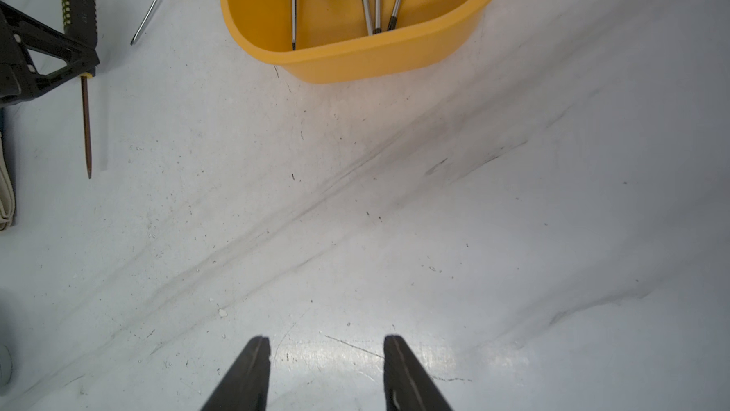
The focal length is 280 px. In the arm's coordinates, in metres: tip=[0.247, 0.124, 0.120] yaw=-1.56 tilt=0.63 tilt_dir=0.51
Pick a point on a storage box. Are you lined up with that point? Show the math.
Storage box: at (351, 61)
Going straight down, the gripper lands at: (377, 283)
Offset right in the image ≈ -0.006 m
Offset up in the image ≈ 0.126 m
Image right, in the arm's axes = (cos(yaw), sin(yaw)) = (cos(-1.56), sin(-1.56)) = (0.011, -1.000)
Image up, in the arm's axes = (-sin(yaw), cos(yaw)) = (1.000, 0.011)
Move = offset right · image right + offset up · image up = -0.006 · (0.011, -1.000) + 0.126 · (1.000, 0.011) = (0.126, 0.007) m
New position = tip + move = (0.247, 0.124) + (0.126, 0.007) = (0.373, 0.131) m
Length of the move = √(0.126² + 0.007²) = 0.126 m
Lined up (within 0.02 m)? 0.126 ≥ 0.02, so no
